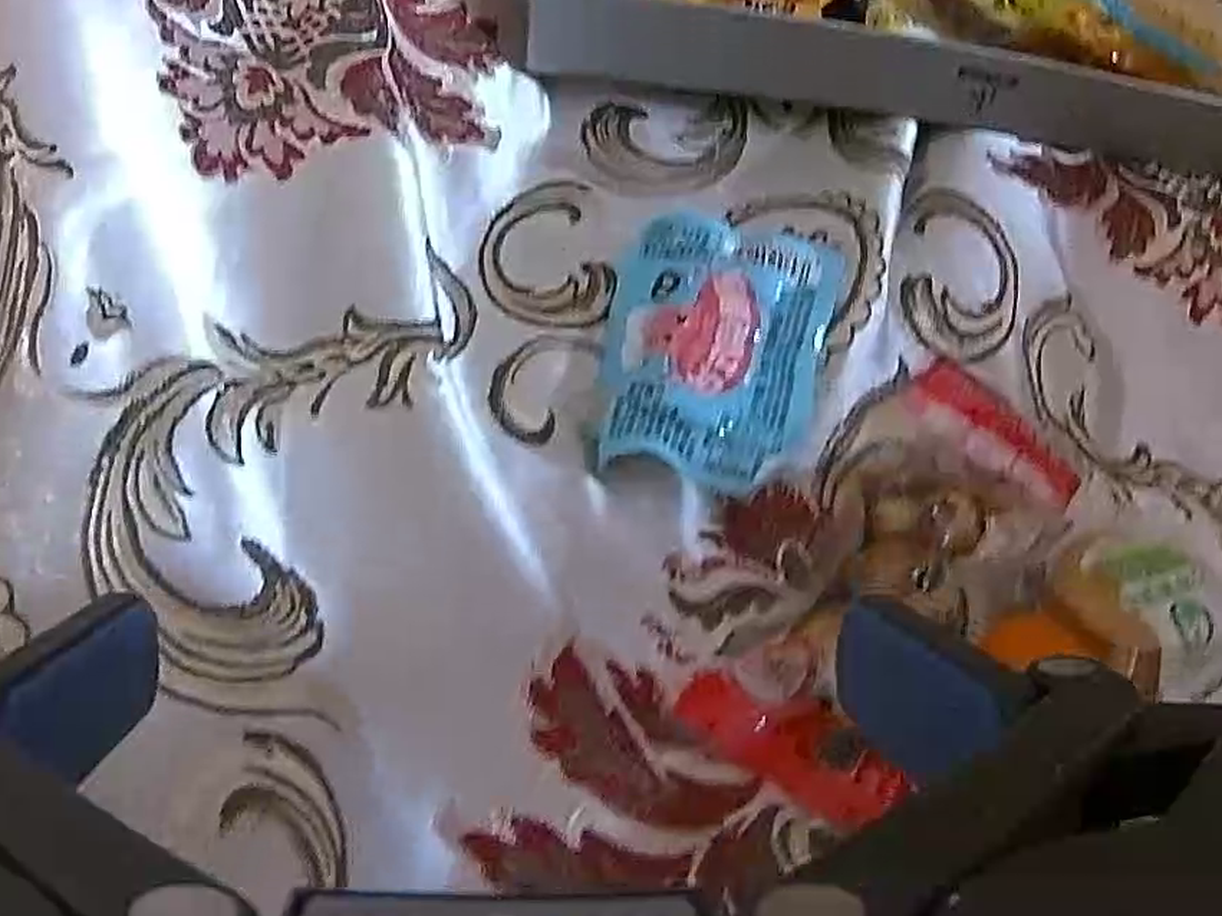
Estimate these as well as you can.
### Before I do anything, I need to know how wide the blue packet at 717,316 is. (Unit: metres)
roughly 0.061 m

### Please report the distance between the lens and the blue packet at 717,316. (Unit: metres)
roughly 0.298 m

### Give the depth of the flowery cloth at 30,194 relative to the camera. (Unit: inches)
roughly 9.6 in

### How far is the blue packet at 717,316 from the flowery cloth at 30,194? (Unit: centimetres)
roughly 18.8 cm

